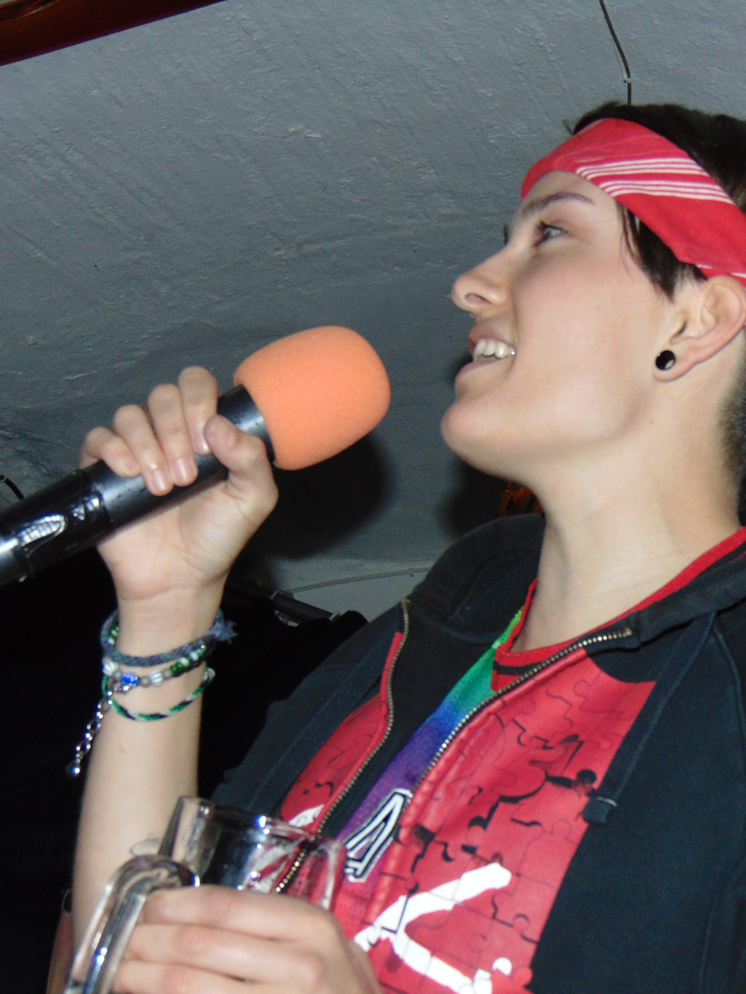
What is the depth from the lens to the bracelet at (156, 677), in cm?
118.0
